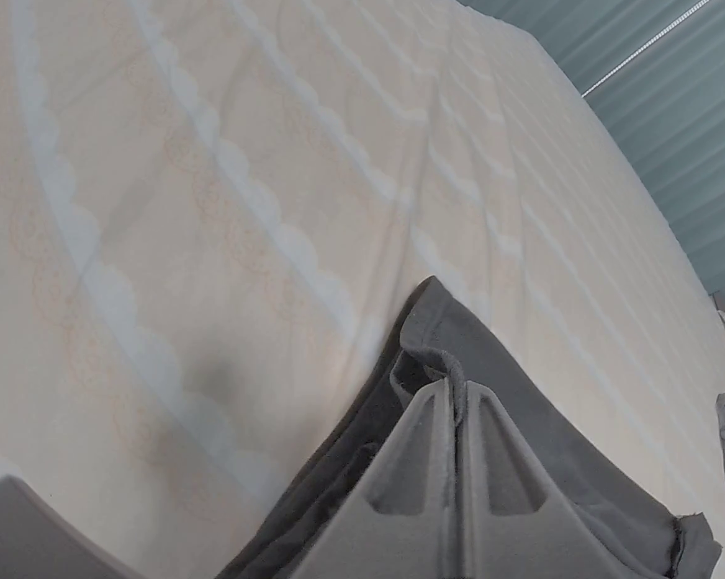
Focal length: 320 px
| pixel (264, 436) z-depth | 12.5 centimetres |
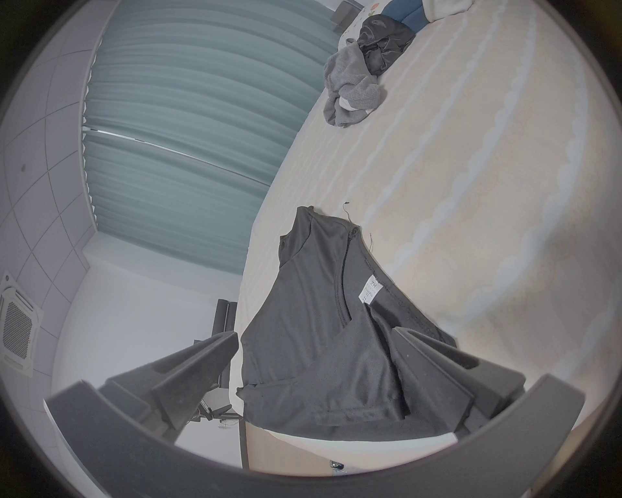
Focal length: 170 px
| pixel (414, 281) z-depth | 13.5 centimetres |
